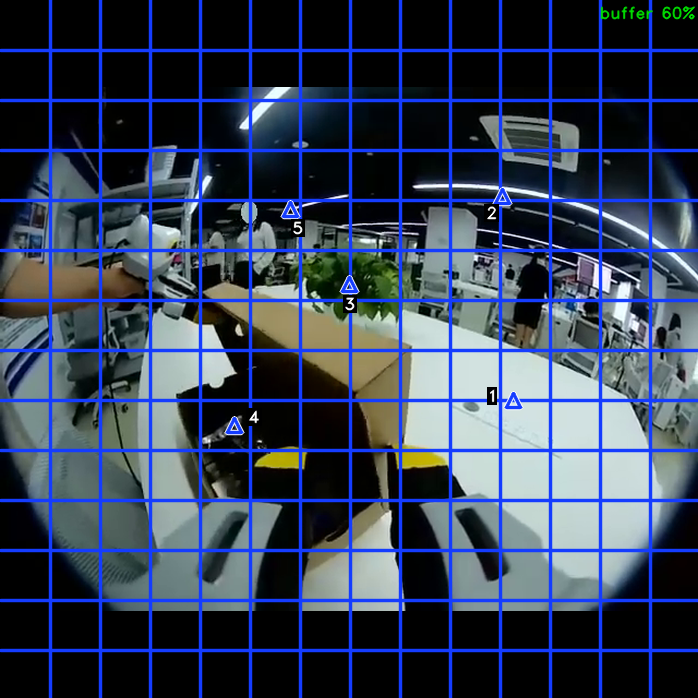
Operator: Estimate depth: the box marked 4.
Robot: 12 in.
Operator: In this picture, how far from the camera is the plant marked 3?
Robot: 25 in.
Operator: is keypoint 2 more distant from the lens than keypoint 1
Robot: Yes.
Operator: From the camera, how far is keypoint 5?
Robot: 223 in.
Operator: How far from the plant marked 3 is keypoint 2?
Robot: 191 in.
